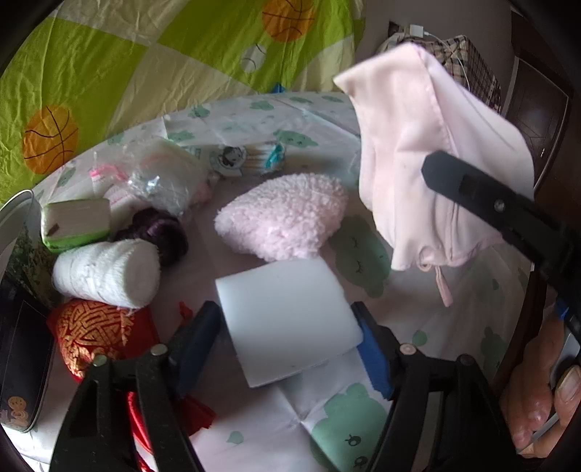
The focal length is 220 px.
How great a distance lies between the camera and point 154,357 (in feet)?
0.220

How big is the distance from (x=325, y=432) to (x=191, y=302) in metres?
0.107

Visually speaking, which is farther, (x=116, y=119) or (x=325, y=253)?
(x=116, y=119)

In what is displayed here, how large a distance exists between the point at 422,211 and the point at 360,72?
6.6 centimetres

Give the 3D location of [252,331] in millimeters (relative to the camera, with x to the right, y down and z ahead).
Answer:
(-15, 38, 97)

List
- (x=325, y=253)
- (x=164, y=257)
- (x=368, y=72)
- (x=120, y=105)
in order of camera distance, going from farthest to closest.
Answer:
(x=120, y=105) > (x=325, y=253) > (x=164, y=257) > (x=368, y=72)

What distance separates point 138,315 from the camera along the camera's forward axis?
0.303 ft

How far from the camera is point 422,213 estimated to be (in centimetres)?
8.5

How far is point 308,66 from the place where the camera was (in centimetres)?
41.1

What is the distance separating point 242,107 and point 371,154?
0.373 m

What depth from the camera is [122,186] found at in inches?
5.20

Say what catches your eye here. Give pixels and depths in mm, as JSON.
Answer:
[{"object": "fluffy pink cushion", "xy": [283, 214], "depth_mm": 120}, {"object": "white foam block", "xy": [287, 316], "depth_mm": 100}, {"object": "pale pink garment", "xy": [421, 152], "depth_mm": 75}, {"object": "rolled white towel", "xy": [107, 272], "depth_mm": 77}]

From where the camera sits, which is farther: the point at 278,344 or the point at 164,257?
the point at 164,257

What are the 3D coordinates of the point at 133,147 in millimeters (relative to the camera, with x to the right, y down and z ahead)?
(-109, -73, 122)

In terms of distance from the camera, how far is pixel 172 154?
0.130 m

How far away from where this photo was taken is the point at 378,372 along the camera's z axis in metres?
0.071

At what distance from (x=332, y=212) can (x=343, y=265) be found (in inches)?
1.63

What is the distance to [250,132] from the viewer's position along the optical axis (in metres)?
0.276
